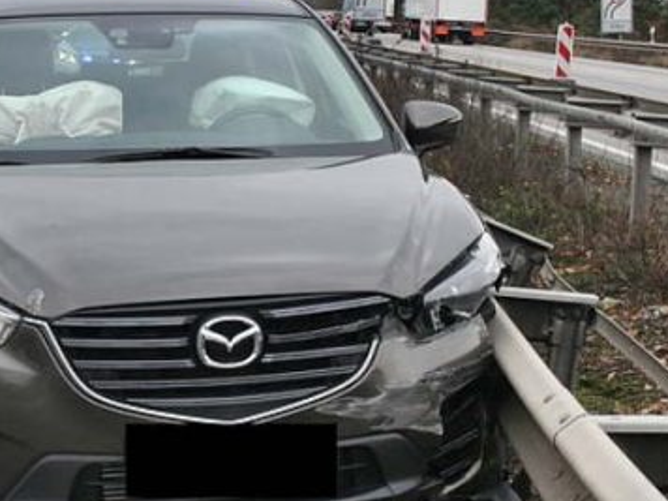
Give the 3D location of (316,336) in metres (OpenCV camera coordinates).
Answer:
(-0.05, 0.22, 3.90)

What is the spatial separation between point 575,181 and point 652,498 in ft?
23.6

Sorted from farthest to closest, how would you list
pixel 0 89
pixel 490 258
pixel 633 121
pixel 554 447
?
pixel 633 121
pixel 0 89
pixel 490 258
pixel 554 447

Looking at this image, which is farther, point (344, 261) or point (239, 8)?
point (239, 8)

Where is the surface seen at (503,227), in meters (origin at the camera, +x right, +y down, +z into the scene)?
(0.71, -0.09, 6.30)

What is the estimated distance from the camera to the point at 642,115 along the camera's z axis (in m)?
9.26

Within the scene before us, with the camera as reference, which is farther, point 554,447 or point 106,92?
point 106,92

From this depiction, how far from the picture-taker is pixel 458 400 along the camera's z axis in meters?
4.12

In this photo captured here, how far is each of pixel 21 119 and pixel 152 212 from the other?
1173 mm

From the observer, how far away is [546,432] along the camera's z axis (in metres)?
3.68

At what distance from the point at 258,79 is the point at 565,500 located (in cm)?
255

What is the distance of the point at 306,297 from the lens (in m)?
3.89

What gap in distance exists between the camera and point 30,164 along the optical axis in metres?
4.94

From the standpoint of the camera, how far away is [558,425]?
12.0 feet

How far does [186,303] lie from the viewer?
3.81 m

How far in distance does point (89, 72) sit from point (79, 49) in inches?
6.7

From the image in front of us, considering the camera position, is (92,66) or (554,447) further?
(92,66)

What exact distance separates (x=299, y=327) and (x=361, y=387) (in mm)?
223

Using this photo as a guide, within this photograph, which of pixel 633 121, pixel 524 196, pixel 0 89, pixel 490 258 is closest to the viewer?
pixel 490 258

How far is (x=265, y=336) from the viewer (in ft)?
12.6

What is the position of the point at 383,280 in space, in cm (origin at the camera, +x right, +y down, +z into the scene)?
(13, 8, 401)

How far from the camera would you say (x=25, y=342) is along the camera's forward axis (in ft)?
12.4

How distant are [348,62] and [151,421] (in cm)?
247
